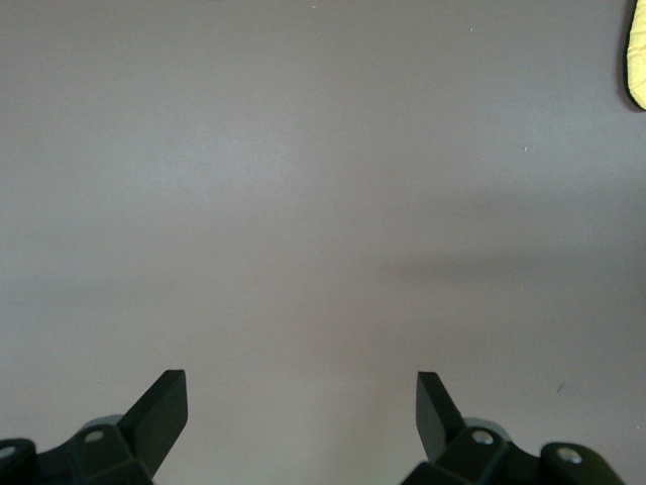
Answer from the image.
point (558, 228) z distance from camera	57.1 cm
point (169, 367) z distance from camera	65.1 cm
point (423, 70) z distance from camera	54.6 cm
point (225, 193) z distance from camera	59.4 cm
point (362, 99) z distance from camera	55.8 cm
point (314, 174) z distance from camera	57.9 cm
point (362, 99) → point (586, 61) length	30.9 cm
